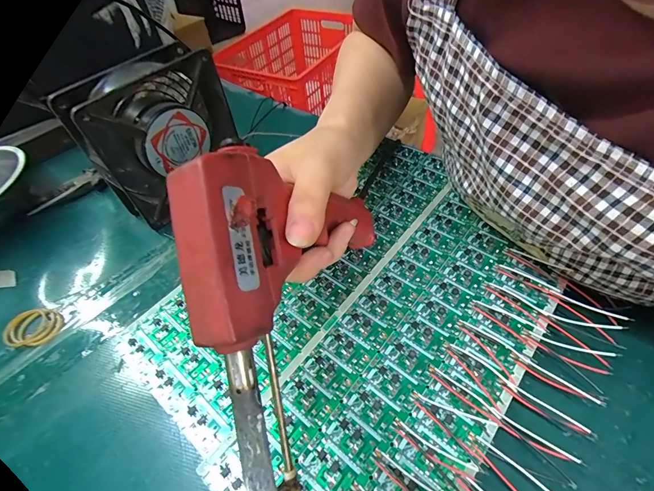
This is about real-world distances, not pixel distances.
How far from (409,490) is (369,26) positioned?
1.159 feet

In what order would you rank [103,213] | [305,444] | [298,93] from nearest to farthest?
[305,444] → [103,213] → [298,93]

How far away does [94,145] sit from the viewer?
23.2 cm

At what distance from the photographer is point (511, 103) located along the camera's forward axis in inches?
7.07

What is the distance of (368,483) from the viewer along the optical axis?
17.5 cm

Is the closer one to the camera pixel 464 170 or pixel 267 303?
pixel 267 303

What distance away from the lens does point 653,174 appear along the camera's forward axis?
14.9 cm

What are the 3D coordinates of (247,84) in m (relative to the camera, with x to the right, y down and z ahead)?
(-0.374, -0.758, 1.599)

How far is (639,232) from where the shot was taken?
0.155 m

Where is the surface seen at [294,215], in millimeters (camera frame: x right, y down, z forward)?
(-16, -15, 168)

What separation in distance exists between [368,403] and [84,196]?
33.8 cm

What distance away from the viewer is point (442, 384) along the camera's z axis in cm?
20.3

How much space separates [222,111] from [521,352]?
0.323 meters

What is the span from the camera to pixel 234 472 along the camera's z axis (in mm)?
182

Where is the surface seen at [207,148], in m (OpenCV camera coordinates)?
(-0.112, -0.092, 0.319)

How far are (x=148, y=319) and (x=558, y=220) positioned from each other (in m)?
0.271

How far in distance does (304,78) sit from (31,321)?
121.4 centimetres

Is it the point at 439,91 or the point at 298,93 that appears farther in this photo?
the point at 298,93

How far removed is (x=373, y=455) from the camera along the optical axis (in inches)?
7.19

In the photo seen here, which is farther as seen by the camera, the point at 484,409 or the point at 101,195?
the point at 101,195

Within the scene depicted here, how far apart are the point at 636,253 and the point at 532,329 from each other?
79 mm

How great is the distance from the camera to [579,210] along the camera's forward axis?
0.173 metres

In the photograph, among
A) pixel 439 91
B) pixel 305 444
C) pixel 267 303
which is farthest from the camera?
pixel 439 91
